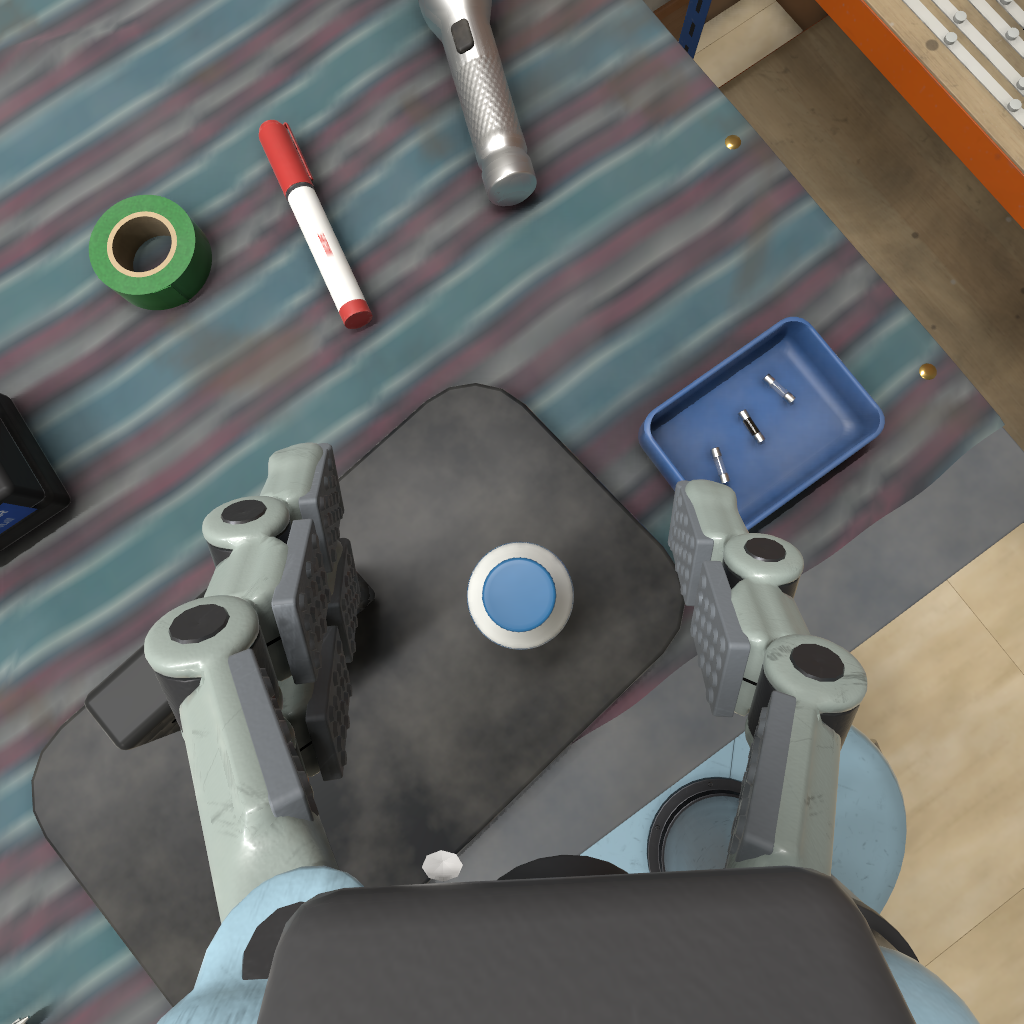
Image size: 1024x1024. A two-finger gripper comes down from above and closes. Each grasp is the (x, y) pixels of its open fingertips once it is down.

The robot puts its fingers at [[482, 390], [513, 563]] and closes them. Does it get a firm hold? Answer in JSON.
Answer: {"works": false, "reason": "finger_hits_object"}

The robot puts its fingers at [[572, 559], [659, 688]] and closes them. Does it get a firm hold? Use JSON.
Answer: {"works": false, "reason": "finger_hits_object"}

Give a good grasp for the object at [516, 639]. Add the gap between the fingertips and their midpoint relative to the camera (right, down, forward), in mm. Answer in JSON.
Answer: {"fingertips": [[479, 658], [561, 533]], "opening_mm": 65, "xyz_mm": [4, 36, 269]}

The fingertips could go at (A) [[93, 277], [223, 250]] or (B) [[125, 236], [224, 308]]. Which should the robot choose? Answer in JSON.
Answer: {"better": "A", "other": "finger_hits_object"}

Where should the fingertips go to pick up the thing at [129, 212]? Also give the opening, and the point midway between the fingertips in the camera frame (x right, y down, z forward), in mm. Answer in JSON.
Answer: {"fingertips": [[107, 308], [208, 211]], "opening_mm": 83, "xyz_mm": [-212, -151, 367]}

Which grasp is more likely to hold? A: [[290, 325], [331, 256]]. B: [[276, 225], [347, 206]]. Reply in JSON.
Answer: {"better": "B", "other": "finger_hits_object"}

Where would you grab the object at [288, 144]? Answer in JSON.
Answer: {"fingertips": [[287, 242], [347, 216]]}

